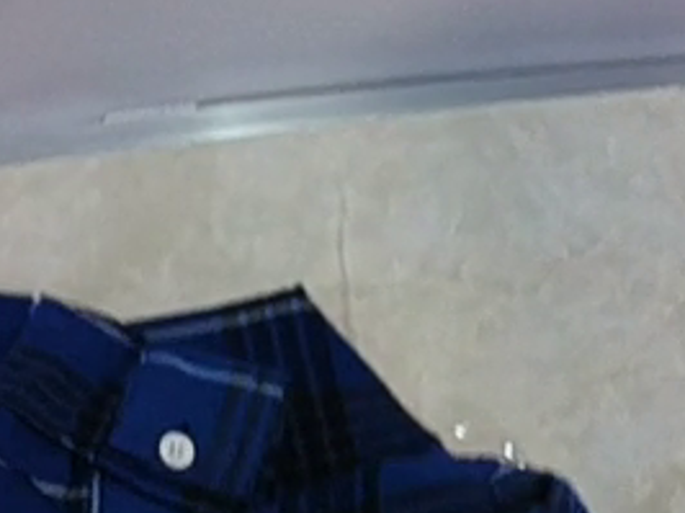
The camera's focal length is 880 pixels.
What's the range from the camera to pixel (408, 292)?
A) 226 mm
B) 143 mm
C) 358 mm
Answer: C)
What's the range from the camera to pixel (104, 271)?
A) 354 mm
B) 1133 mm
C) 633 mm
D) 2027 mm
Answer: A)
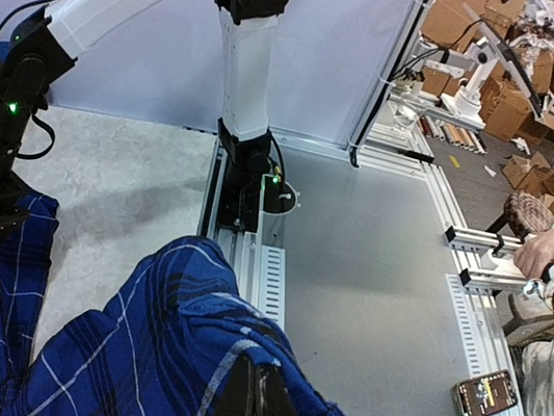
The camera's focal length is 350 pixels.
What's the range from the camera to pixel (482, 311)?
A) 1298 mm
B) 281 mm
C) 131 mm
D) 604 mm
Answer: D)
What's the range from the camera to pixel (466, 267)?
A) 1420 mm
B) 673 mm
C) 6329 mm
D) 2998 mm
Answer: B)
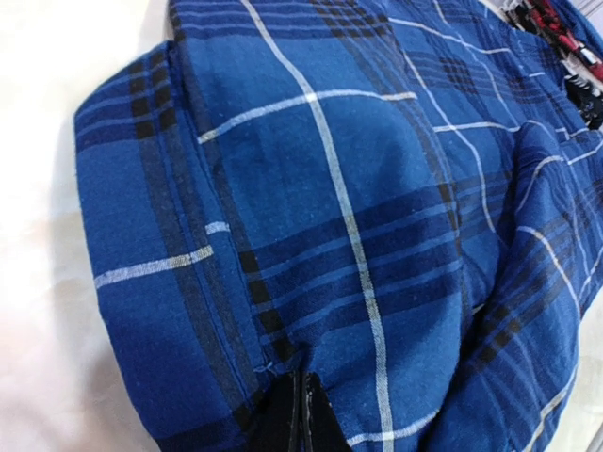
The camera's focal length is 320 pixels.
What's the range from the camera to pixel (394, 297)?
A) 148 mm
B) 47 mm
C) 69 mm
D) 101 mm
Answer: D)
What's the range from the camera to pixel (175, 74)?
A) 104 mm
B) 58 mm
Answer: A)
